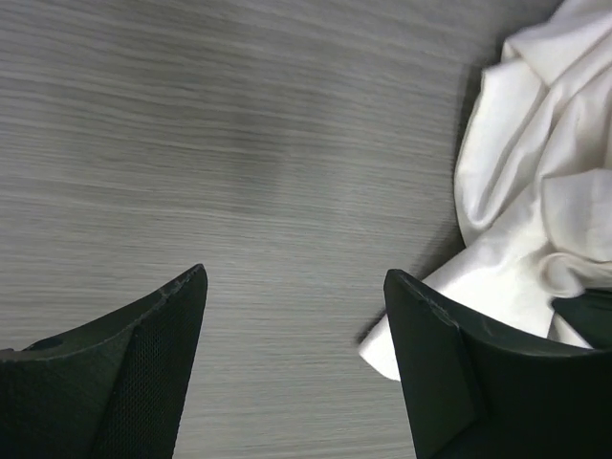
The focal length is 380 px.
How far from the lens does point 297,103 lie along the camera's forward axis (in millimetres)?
197

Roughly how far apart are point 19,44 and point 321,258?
182mm

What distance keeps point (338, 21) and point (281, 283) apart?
0.491 ft

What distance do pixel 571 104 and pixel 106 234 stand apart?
0.948ft

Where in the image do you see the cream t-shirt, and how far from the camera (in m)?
(535, 172), 0.248 m

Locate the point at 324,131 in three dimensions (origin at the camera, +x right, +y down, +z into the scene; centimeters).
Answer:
(1.0, -5.5, 20.6)

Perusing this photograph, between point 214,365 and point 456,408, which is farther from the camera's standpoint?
point 214,365

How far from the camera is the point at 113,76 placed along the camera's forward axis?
6.80 inches

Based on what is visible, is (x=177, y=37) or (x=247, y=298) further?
(x=247, y=298)

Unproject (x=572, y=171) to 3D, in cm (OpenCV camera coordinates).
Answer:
(18.1, -4.1, 25.2)

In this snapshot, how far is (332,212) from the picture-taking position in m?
0.226

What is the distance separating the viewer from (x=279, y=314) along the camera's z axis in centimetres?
24.4

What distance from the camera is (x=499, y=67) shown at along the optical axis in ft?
0.704

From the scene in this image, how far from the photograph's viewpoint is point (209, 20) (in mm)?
173

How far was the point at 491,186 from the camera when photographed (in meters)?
0.245

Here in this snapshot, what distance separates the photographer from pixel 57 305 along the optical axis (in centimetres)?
20.8

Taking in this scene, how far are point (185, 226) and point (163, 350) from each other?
115 millimetres

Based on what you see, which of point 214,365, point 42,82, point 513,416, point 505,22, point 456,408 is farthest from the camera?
point 214,365
